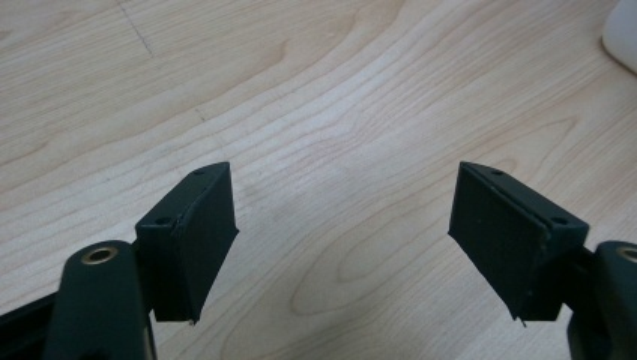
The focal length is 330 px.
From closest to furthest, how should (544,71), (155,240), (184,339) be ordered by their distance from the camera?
1. (155,240)
2. (184,339)
3. (544,71)

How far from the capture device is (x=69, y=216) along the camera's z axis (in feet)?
0.44

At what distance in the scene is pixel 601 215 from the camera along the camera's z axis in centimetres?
14.5

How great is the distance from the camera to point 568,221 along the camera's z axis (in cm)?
6.9

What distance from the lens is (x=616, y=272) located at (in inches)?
2.36

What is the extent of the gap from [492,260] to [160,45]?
19.6cm

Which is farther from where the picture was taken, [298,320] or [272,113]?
[272,113]

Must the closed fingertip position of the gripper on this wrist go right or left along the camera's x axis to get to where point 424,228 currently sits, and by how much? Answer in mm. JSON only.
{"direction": "right", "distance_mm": 35}

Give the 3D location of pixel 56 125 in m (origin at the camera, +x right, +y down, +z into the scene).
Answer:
(-0.127, -0.026, 0.157)

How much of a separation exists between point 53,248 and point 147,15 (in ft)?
0.48

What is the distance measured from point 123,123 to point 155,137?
19 millimetres

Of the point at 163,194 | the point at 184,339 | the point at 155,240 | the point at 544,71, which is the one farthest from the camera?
the point at 544,71

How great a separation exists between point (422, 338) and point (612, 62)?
20.1 cm

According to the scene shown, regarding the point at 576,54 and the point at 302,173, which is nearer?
the point at 302,173

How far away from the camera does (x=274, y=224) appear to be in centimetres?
13.8

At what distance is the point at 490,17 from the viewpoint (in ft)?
0.68

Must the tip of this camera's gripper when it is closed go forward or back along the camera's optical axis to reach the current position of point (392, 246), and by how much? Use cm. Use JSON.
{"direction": "forward", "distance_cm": 2.3}

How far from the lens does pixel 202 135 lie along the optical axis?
0.16m

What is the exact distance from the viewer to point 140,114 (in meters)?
0.16

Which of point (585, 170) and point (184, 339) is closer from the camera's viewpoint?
point (184, 339)

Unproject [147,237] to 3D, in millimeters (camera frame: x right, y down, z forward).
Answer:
(-36, 13, 69)

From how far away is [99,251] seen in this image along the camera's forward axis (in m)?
0.07

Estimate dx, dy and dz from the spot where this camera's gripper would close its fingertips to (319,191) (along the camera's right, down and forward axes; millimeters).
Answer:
(-10, -1, 33)

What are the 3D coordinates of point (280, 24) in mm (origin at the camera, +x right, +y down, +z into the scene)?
(-22, -95, 198)

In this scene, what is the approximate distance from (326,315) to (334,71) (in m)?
0.13

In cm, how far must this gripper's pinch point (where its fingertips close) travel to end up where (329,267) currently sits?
3.4

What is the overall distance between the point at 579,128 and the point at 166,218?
0.651 ft
